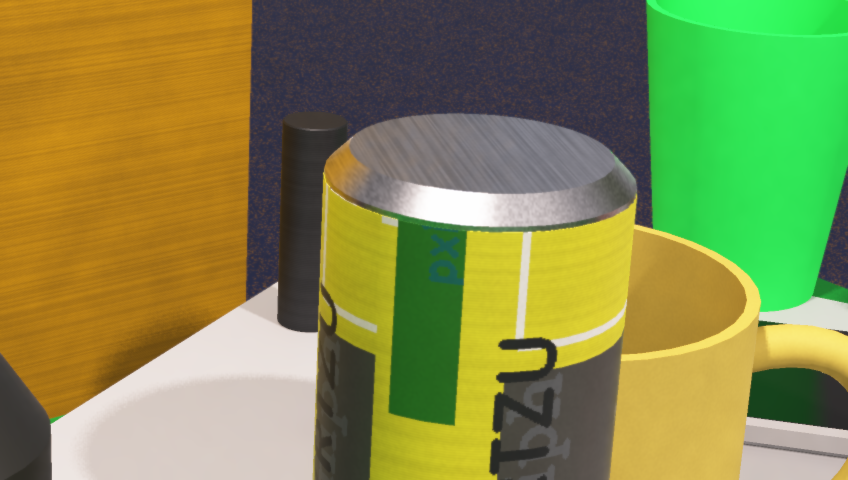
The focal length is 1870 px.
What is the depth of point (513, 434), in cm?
30.6
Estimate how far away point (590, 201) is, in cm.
30.0
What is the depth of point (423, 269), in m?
0.296
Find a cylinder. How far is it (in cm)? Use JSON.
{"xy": [303, 213], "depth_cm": 56.7}
